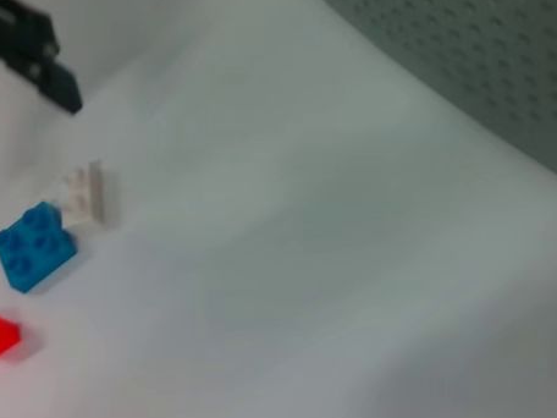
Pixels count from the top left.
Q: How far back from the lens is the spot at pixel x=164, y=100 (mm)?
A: 367 millimetres
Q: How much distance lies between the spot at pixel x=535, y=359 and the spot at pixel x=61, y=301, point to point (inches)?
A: 8.1 inches
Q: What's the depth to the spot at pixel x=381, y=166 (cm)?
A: 30.3 centimetres
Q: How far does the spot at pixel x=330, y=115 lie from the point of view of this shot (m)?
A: 0.323 metres
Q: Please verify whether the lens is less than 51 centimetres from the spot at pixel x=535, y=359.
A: yep
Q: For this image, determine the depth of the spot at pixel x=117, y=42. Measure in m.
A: 0.397 metres
